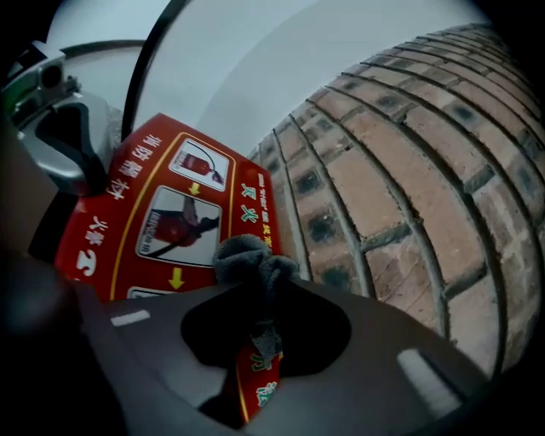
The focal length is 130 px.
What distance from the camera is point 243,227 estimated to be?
0.439 ft

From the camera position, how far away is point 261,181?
0.644 ft

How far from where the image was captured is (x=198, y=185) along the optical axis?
12.0 cm

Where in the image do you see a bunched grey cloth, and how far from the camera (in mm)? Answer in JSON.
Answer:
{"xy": [248, 255], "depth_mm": 104}

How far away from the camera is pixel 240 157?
0.192m

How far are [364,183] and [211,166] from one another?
0.586ft

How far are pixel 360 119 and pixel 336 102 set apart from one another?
0.087 meters

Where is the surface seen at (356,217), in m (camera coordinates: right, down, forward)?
(0.089, 0.005, 0.121)

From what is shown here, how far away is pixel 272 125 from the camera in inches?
13.01

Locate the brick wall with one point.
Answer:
(400, 169)

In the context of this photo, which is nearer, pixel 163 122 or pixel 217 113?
pixel 163 122

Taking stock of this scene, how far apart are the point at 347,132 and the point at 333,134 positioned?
25mm

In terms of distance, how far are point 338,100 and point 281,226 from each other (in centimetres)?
26.4

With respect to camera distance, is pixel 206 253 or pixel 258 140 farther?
pixel 258 140

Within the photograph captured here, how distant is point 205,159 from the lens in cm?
14.1

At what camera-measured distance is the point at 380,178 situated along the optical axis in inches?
4.39

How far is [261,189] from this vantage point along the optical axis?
187 mm

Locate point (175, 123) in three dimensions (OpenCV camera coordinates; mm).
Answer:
(-126, -119, 126)
